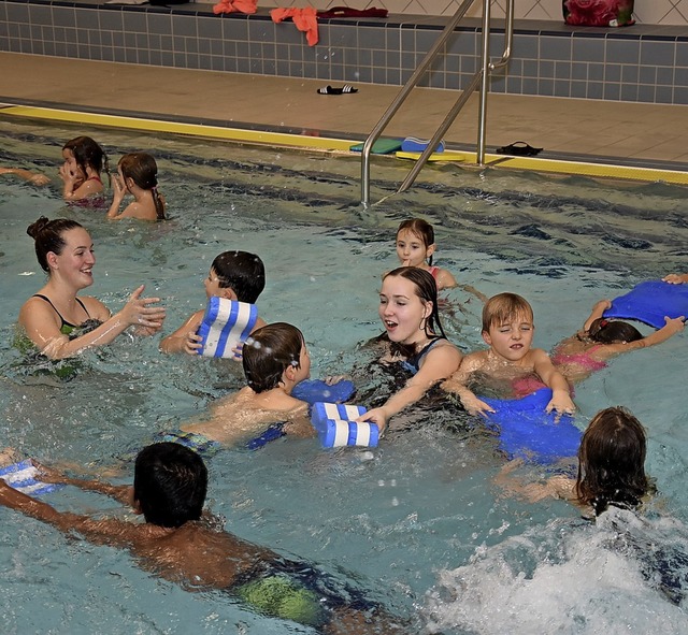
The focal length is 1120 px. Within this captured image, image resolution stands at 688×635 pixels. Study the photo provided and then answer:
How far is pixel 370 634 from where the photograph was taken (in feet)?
10.1

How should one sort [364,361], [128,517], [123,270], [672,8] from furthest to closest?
[672,8], [123,270], [364,361], [128,517]

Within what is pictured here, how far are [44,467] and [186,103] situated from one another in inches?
269

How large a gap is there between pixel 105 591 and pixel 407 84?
4.20 m

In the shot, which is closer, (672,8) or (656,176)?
(656,176)

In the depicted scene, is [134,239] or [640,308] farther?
[134,239]

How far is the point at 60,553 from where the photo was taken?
355cm

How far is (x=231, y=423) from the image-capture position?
4.19 m

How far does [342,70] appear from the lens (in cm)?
1138

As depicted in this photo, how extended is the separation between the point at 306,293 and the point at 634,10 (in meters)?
6.14

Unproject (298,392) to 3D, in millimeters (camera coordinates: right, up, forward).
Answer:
(-179, -296, 4387)

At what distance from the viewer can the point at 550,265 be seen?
251 inches

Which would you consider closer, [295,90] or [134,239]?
[134,239]

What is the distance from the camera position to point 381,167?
8.14 meters

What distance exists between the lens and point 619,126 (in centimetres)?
889

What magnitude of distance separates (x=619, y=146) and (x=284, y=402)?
484 centimetres

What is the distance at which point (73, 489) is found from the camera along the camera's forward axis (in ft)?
12.8

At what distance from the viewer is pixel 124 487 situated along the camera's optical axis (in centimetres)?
382

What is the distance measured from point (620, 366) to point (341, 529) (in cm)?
179

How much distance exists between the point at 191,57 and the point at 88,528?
948 centimetres

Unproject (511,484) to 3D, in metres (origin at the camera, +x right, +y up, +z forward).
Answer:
(0.59, -0.59, 3.93)

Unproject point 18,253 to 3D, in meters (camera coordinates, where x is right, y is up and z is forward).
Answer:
(-1.98, 0.39, 6.79)

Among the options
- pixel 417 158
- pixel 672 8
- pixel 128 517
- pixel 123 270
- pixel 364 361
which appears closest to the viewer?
pixel 128 517
